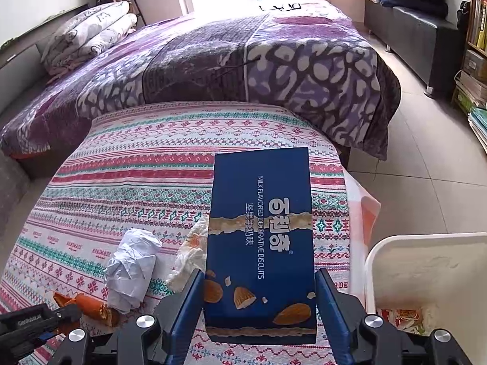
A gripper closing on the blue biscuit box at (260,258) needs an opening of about 53 mm.
